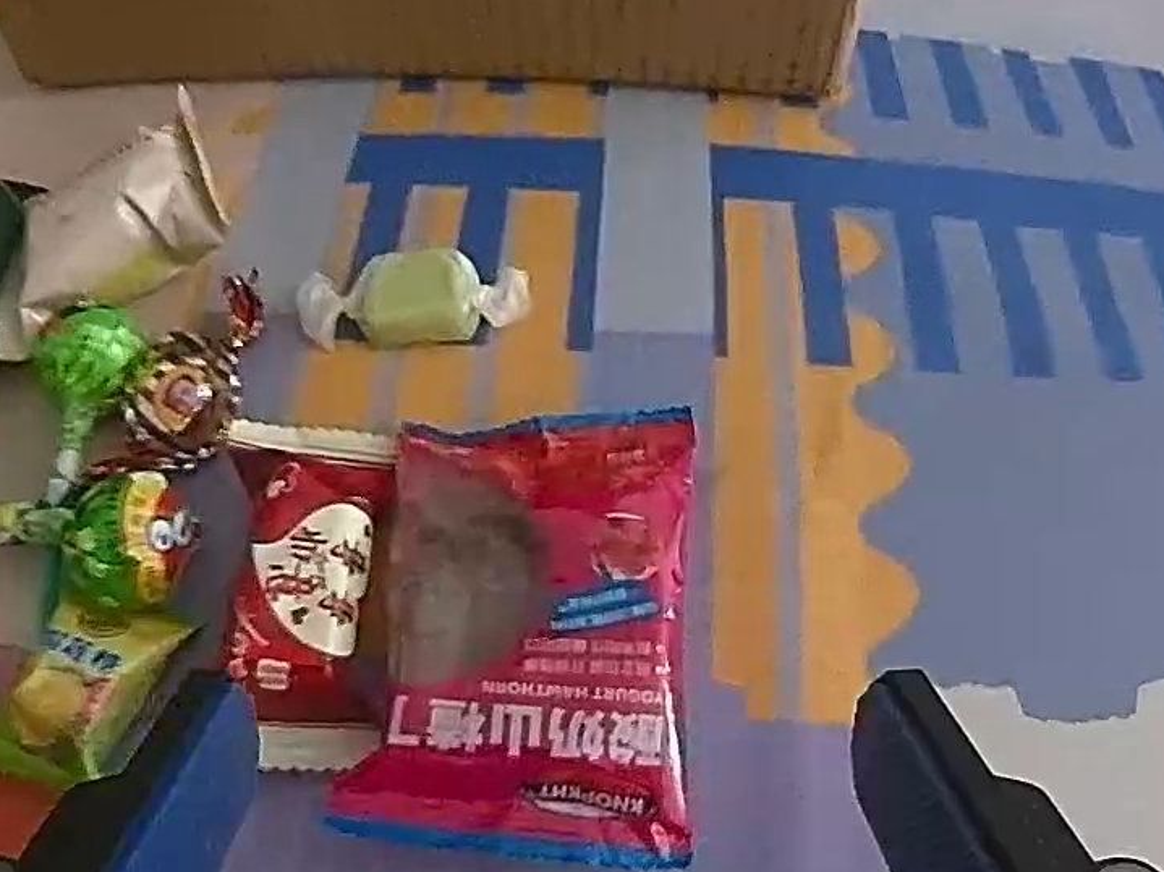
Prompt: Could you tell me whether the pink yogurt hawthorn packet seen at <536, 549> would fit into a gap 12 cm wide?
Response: Yes

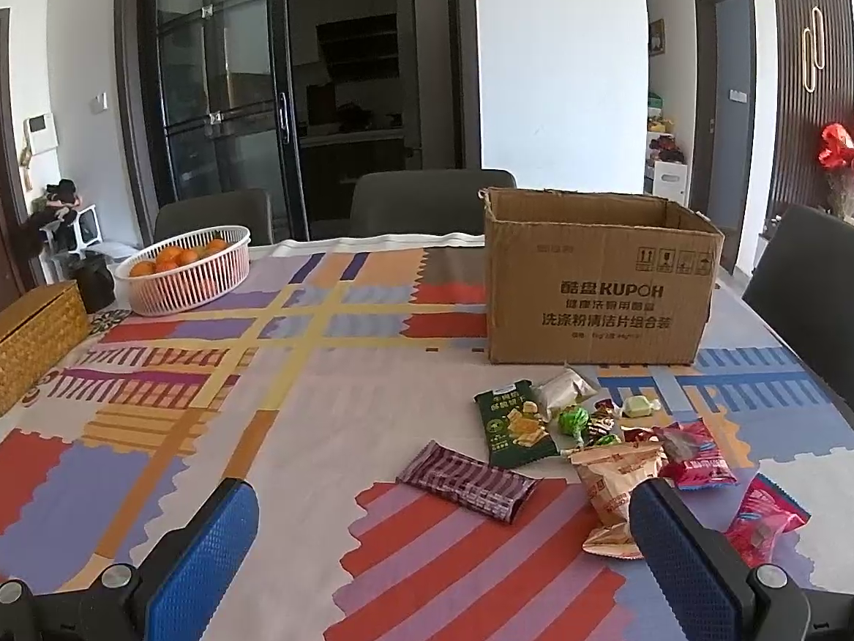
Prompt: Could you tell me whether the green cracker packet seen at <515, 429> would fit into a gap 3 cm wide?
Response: No

